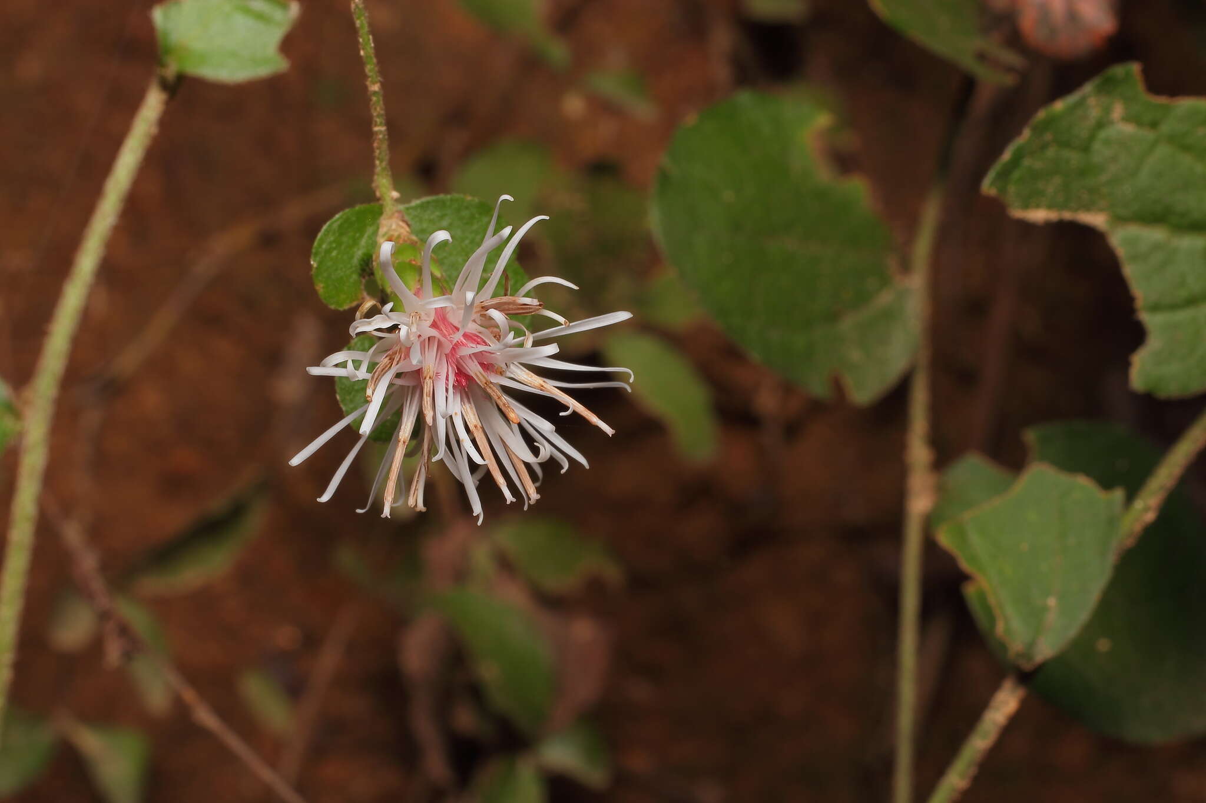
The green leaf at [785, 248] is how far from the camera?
~128 millimetres

